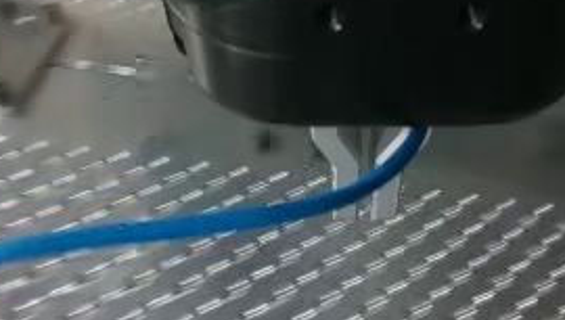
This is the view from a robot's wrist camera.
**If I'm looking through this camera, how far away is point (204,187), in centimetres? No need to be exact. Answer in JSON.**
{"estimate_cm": 31}

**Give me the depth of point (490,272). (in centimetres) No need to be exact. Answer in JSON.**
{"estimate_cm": 29}

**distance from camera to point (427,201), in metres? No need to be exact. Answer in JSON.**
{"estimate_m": 0.32}

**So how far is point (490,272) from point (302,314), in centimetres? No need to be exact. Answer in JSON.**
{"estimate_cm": 9}

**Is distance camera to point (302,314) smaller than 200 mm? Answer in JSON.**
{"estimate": false}

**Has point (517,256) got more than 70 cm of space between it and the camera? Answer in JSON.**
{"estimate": false}

